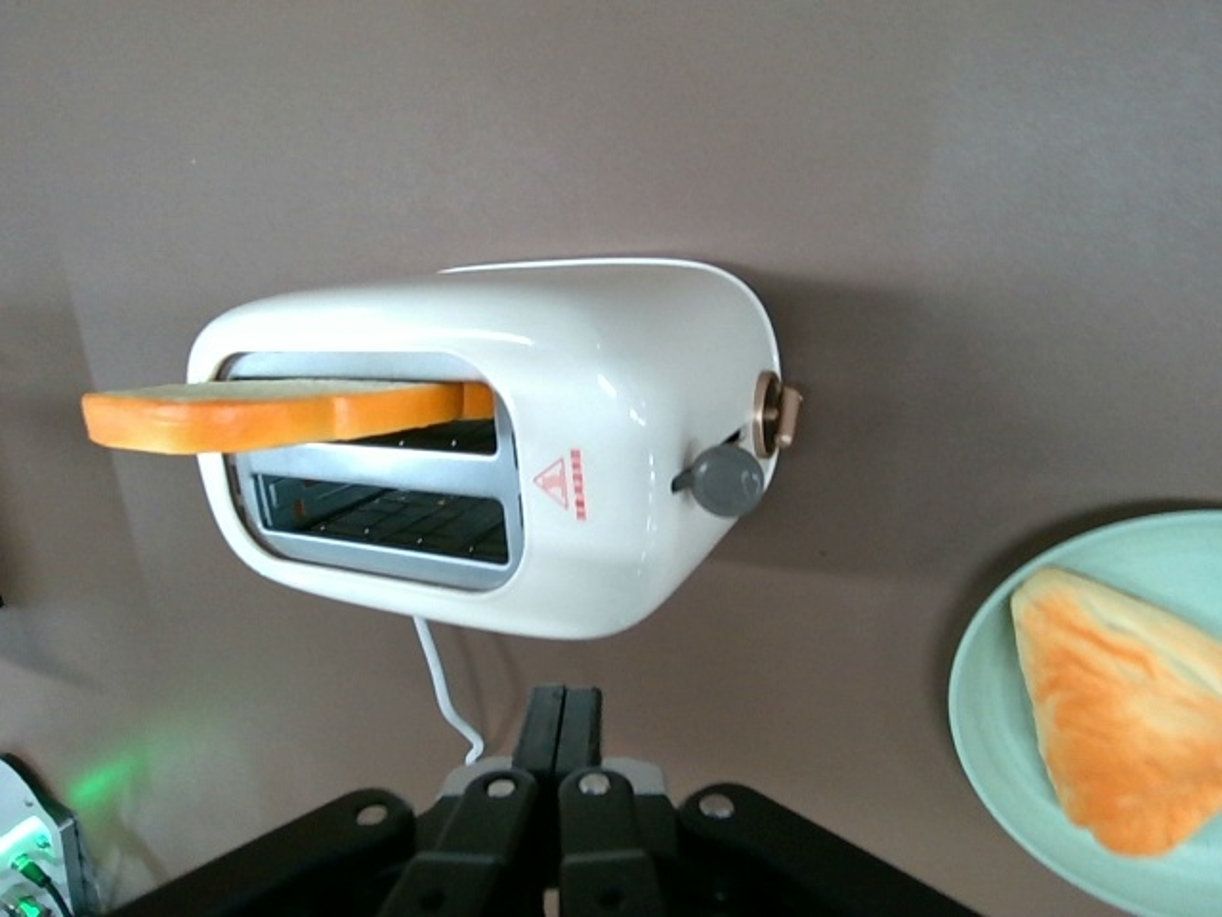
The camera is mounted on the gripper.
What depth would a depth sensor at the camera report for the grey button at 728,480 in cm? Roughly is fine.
24
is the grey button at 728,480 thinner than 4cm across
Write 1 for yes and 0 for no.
1
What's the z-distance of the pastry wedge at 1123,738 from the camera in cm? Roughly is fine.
30
